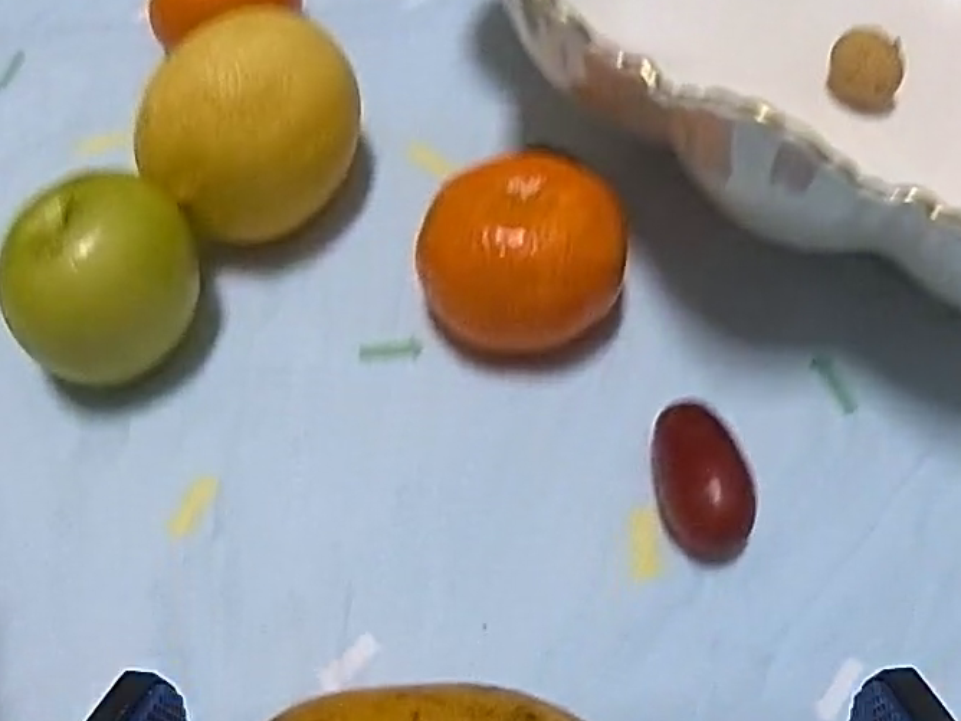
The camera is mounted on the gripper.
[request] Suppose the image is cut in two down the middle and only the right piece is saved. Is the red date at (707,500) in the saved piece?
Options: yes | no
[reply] yes
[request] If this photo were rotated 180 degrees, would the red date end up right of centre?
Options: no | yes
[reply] no
